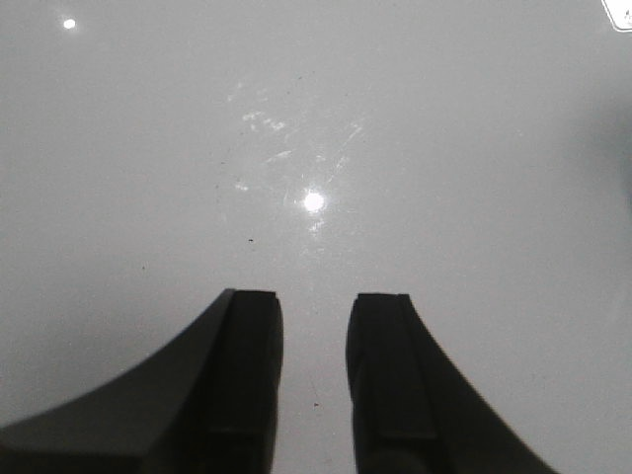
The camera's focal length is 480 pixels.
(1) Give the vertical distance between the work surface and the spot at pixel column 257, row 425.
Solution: 211 millimetres.
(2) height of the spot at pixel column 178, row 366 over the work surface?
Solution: 212 millimetres.
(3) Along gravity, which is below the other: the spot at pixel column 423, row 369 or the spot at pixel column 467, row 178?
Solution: The spot at pixel column 467, row 178.
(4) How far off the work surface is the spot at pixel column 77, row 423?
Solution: 225 millimetres.
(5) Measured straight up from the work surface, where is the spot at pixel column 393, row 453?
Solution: 208 millimetres.
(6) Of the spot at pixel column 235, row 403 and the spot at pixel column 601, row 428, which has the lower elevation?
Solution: The spot at pixel column 601, row 428.
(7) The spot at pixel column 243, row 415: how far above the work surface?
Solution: 210 millimetres.
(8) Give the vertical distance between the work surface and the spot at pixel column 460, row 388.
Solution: 202 millimetres.
